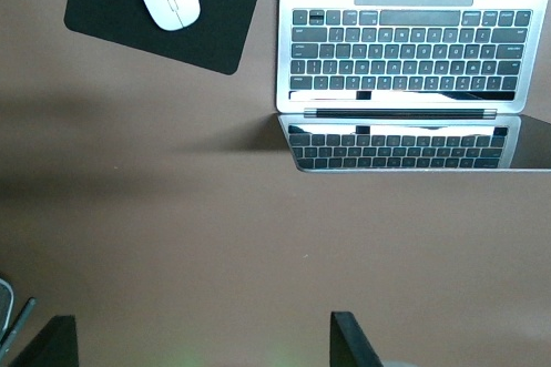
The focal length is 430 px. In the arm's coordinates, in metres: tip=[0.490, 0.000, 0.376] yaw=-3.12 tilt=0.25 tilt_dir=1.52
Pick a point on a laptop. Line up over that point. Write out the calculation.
Laptop: at (410, 18)
Going straight down, the gripper lands at: (229, 108)
Error right in the image ≈ 0.208 m
Error up in the image ≈ 0.102 m
Image right, in the arm's axes = (cos(yaw), sin(yaw)) = (cos(-3.12), sin(-3.12)) = (-1.000, -0.022)
Image up, in the arm's axes = (-sin(yaw), cos(yaw)) = (0.022, -1.000)
Move = error right × image right + error up × image up = 0.208 × (-1.000, -0.022) + 0.102 × (0.022, -1.000) = (-0.206, -0.107) m
New position = tip + move = (0.490, 0.000) + (-0.206, -0.107) = (0.284, -0.107) m
Distance to move = √((-0.206)² + (-0.107)²) = 0.232 m
Lined up already (within 0.02 m)? 0.232 ≥ 0.02, so no
